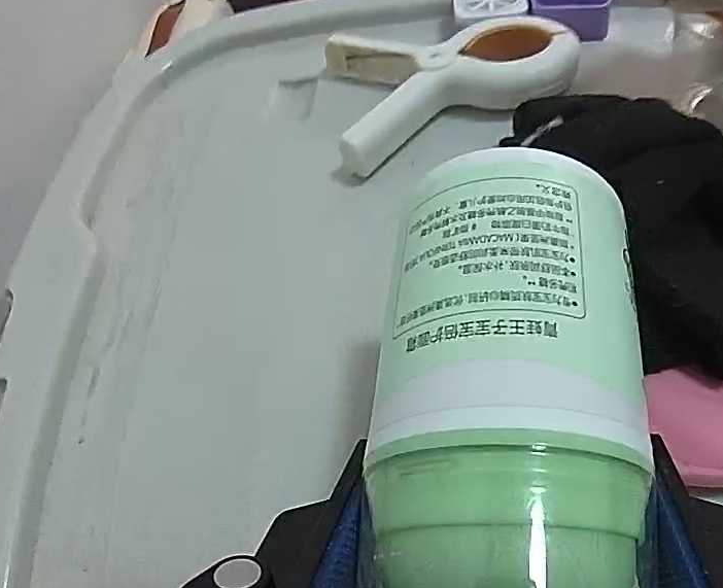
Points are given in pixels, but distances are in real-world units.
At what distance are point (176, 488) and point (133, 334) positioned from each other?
5.6 cm

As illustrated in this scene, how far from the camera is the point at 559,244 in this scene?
96 millimetres

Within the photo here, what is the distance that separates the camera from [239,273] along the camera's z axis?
0.646 feet

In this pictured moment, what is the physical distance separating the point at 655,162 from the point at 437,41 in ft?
0.413

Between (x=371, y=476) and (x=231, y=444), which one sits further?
(x=231, y=444)

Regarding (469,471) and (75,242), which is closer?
(469,471)

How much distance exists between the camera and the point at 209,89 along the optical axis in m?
0.264

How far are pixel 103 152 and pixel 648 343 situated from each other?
22.1 centimetres

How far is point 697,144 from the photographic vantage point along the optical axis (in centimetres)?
14.2

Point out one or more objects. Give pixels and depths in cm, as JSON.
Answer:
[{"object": "green jar", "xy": [508, 334], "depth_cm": 8.9}, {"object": "table", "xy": [179, 295], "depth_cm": 19.8}, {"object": "black cloth", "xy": [683, 212], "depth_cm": 13.6}]

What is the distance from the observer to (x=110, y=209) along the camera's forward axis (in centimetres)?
23.1

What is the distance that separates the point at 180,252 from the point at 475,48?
12.3 centimetres

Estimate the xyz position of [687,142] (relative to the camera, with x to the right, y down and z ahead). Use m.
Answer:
(0.082, -0.040, 0.143)

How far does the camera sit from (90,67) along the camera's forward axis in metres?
0.630

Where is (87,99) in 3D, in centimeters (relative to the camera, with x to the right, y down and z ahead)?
(-31.3, -20.9, 63.2)

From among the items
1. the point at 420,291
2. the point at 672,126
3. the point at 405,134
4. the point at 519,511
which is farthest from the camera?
the point at 405,134

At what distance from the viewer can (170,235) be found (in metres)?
0.215

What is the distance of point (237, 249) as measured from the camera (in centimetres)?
20.3
